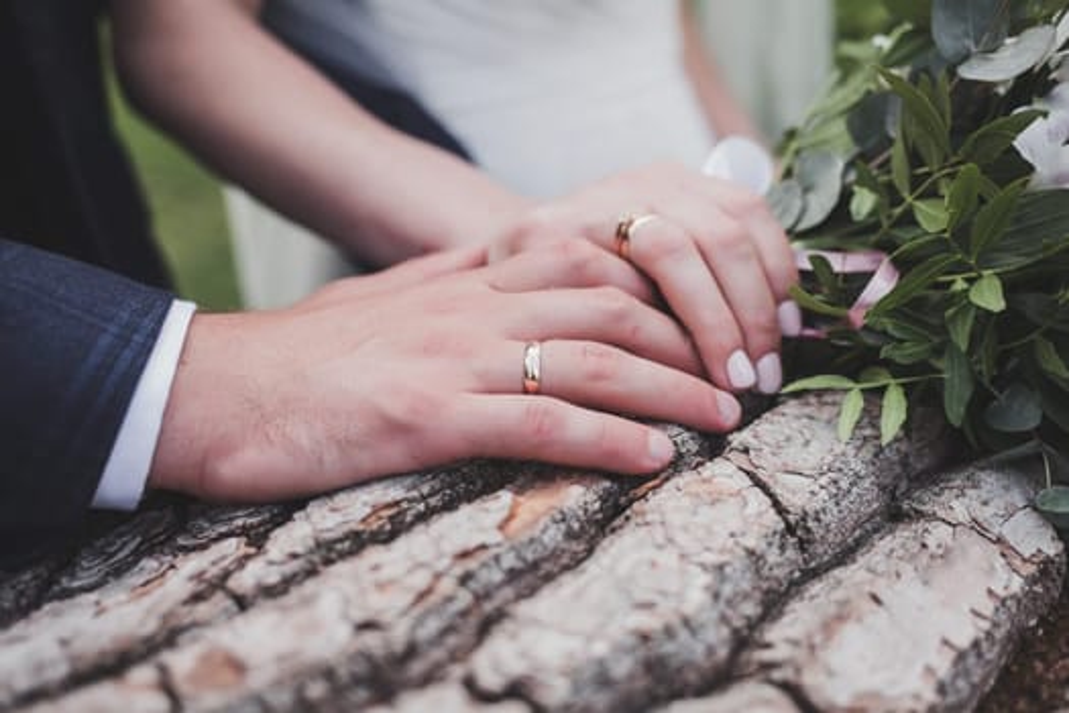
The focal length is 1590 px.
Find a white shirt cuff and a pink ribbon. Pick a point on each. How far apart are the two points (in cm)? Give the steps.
White shirt cuff: pixel (143, 416), depth ≈ 56.7 cm
Pink ribbon: pixel (852, 267), depth ≈ 61.2 cm
Offset in the image plane ≈ 26.7 cm
Depth offset = 61.2 - 56.7 = 4.5 cm
Distance = √(offset in the image plane² + depth offset²) = √(26.7² + 4.5²) = 27.1 cm
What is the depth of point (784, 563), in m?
0.534
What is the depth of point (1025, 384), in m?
0.586
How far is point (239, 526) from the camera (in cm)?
56.1
